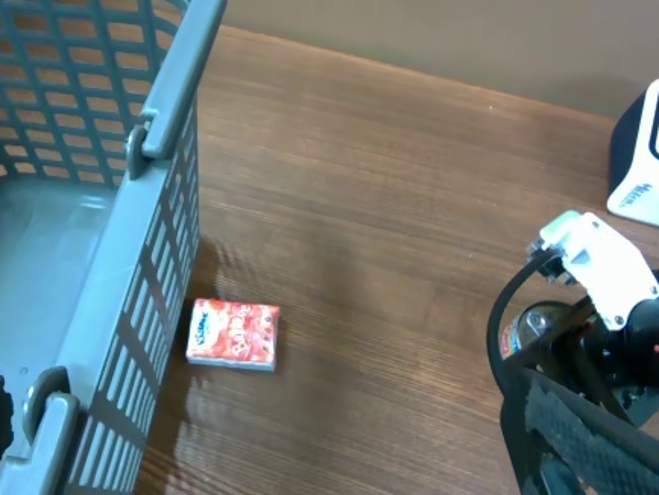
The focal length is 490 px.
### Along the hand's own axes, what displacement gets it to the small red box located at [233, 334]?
left: 2.0 centimeters, down: 19.0 centimeters, forward: 25.5 centimeters

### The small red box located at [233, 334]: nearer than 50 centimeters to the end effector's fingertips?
yes

